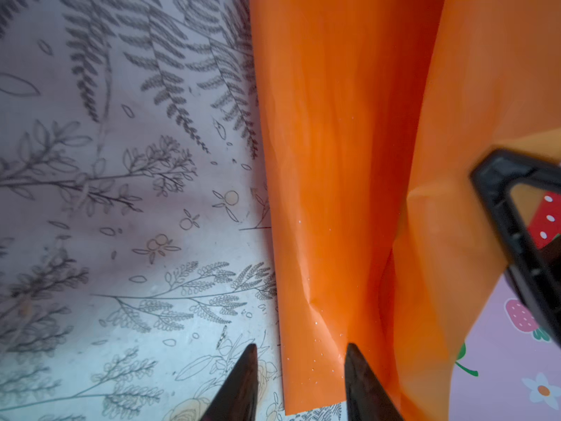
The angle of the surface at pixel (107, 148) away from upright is 90°.
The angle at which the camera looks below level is 50°.
